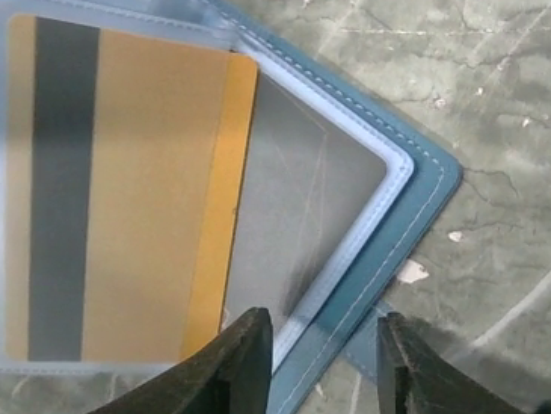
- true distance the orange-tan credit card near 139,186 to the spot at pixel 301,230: 4.2 cm
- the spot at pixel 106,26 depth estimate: 14.0 cm
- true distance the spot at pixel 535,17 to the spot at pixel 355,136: 4.8 cm
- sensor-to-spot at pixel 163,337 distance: 16.6 cm
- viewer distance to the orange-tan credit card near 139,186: 15.1 cm
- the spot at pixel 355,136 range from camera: 14.4 cm
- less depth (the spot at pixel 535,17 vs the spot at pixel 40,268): the spot at pixel 535,17
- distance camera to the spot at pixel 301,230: 15.7 cm
